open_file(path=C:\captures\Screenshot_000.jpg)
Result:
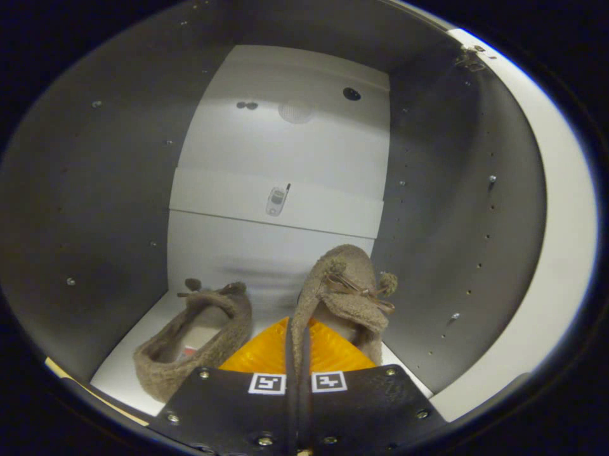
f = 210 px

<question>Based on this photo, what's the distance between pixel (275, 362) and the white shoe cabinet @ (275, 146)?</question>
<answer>Straight line: 0.314 meters.</answer>
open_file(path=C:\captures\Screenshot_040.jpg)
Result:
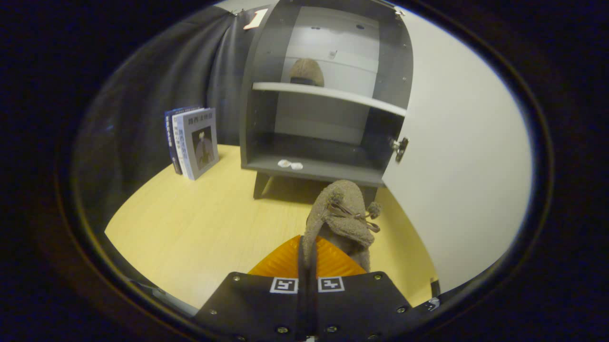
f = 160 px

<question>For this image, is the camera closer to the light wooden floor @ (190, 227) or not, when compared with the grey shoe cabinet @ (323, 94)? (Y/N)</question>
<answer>N</answer>
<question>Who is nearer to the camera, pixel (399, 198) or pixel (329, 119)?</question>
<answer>Pixel (399, 198) sits closer.</answer>
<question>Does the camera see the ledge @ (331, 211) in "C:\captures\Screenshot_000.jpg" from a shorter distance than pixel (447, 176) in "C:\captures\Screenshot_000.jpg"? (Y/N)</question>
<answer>N</answer>
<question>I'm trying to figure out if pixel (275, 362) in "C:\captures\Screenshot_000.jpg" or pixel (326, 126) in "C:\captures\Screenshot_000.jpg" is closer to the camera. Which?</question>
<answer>Pixel (275, 362) in "C:\captures\Screenshot_000.jpg" is closer.</answer>
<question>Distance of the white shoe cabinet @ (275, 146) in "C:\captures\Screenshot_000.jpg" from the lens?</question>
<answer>The depth is 0.300 meters.</answer>
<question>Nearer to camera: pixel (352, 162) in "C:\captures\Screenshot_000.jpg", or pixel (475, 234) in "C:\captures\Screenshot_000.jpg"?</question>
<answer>The nearer one is pixel (475, 234) in "C:\captures\Screenshot_000.jpg".</answer>
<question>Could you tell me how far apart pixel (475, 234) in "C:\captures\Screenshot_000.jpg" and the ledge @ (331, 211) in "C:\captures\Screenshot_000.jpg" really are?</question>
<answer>About 0.216 meters.</answer>
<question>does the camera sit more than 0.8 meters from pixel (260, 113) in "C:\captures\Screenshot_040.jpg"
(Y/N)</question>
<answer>N</answer>
